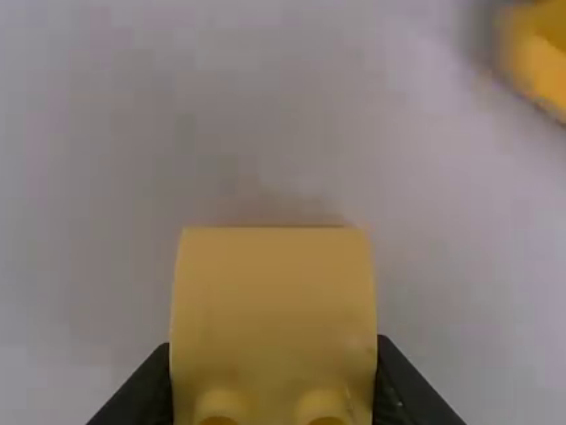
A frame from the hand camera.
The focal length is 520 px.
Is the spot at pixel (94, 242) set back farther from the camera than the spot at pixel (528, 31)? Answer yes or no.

Yes

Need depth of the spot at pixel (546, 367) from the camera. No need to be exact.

4 in

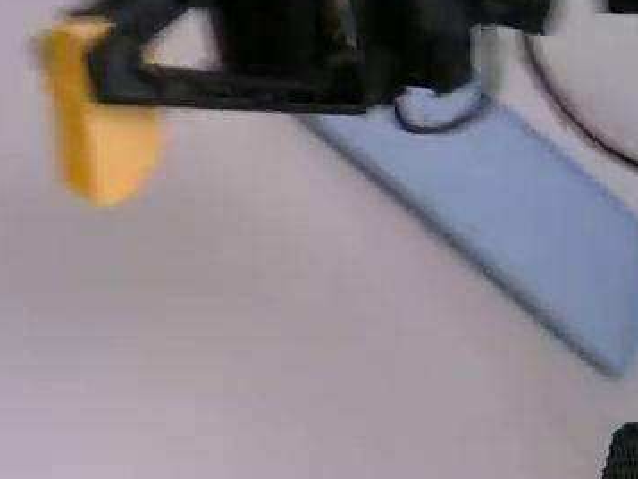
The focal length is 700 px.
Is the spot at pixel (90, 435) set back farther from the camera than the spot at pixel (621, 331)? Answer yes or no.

No

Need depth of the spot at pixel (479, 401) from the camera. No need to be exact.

18 in

